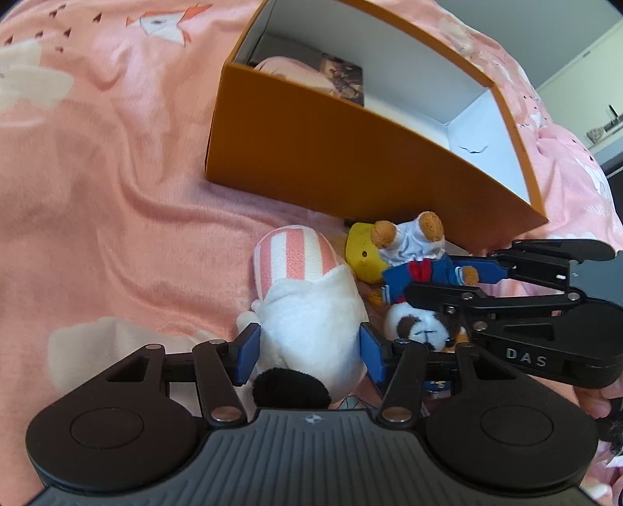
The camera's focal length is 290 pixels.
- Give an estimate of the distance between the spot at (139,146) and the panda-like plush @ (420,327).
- 9.3 inches
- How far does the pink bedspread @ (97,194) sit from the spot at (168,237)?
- 2.3 inches
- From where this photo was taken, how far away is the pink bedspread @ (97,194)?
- 5.6 inches
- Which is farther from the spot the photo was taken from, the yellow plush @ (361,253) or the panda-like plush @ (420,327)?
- The yellow plush
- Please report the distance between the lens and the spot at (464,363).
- 3.1 inches
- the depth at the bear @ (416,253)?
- 7.2 inches
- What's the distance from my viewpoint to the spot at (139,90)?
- 7.1 inches
